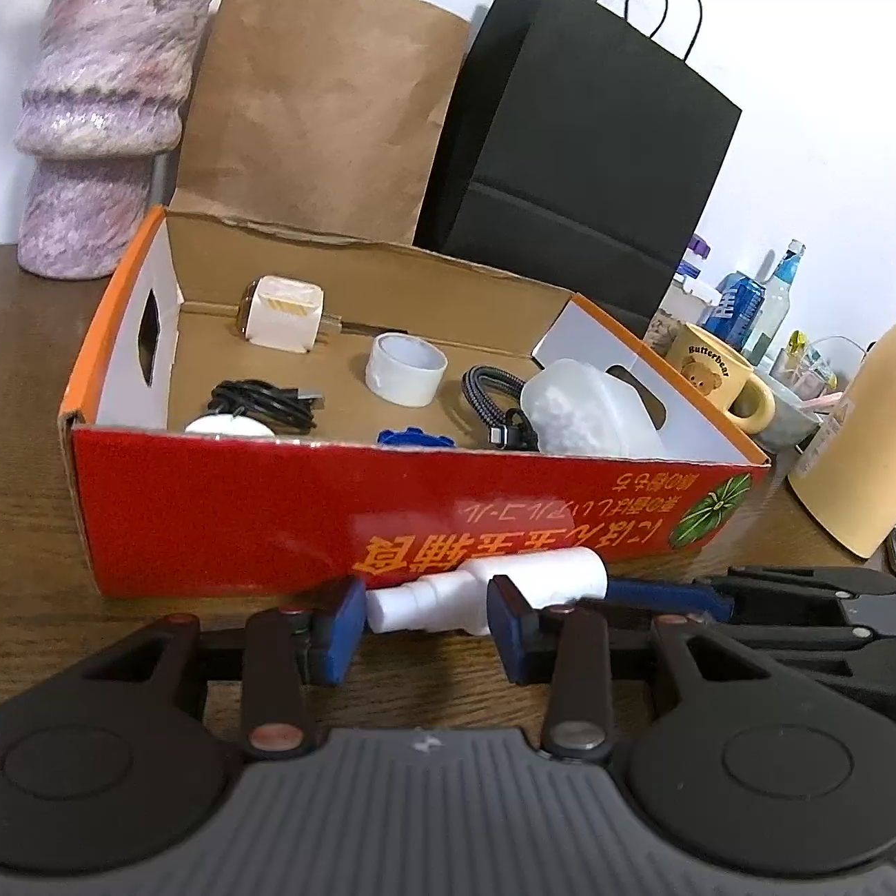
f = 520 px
Q: Suppose the red cardboard box at column 176, row 515 gets nudged to the left in the picture; would it end up more centred? Format: JSON
A: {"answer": "no"}
Q: Compared with panning right, does panning the camera left carry more or less chance of the red cardboard box at column 176, row 515 blocking the middle of the view? Format: JSON
A: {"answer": "more"}
